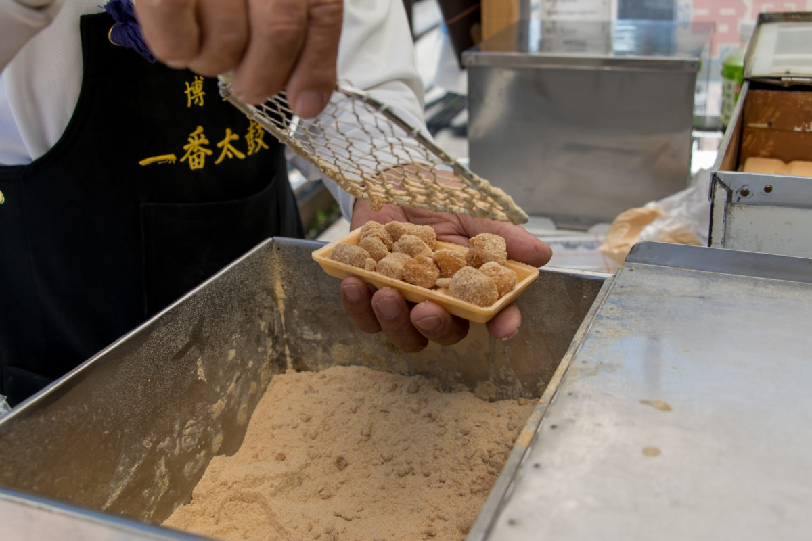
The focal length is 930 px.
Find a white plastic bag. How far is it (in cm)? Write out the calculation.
Location: (663, 220)
Edge pixels: (600, 249), (709, 200)
Apparent span = √((709 − 600)² + (249 − 200)²) = 120 px
Physical span ≈ 11.2 cm
Depth = focal length × physical span / apparent span = 930 × 11.2 / 120 = 86.8 cm
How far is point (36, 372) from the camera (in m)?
0.746
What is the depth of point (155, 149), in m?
0.716
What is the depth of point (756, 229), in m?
0.632
